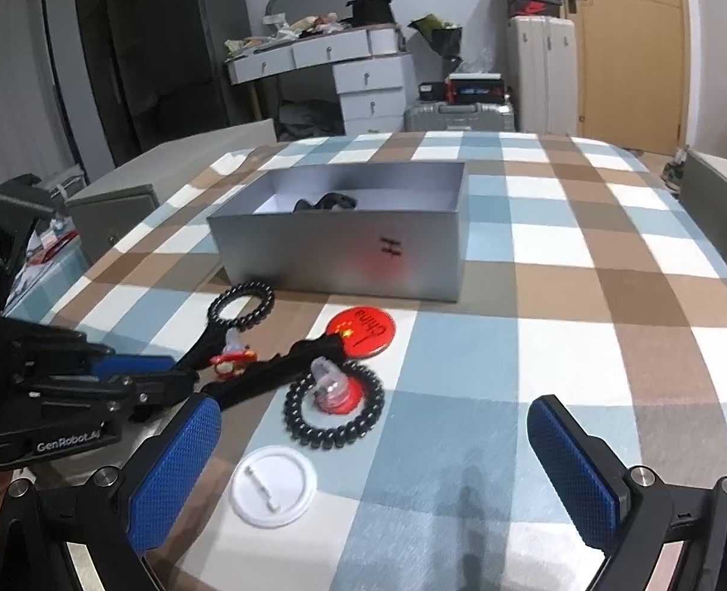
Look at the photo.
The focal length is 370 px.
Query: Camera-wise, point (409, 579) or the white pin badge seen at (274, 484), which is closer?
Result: Point (409, 579).
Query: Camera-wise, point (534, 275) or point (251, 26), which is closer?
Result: Point (534, 275).
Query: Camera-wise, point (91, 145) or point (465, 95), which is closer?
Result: Point (465, 95).
